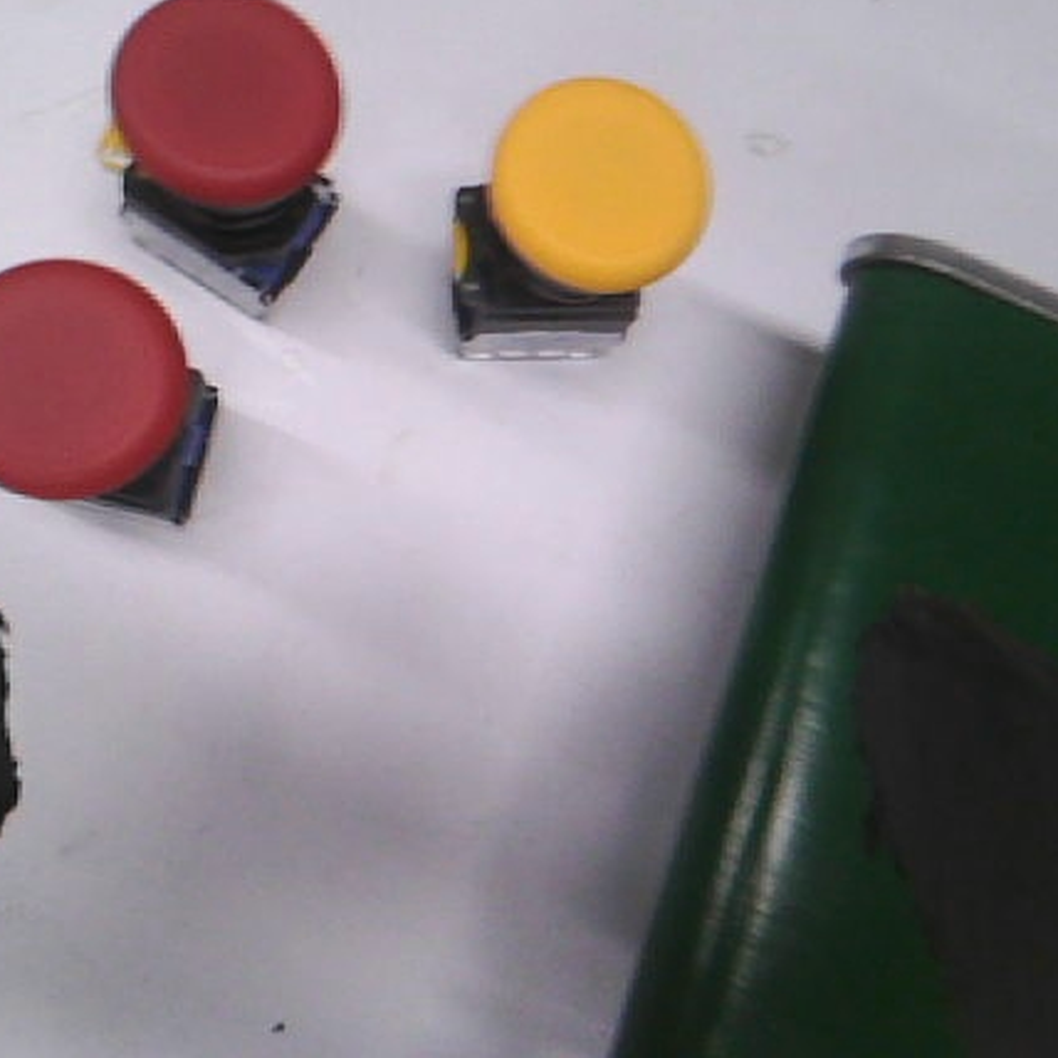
1. If the camera swivels sideways, in which direction, right or left, does the red button at (63, 384) get centred before it is lost?
(a) left
(b) right
(a)
2. In a copy of this image mirrored left-to-right, is the red button at (63, 384) to the left or right of the yellow button at (601, 191)?
(a) left
(b) right
(b)
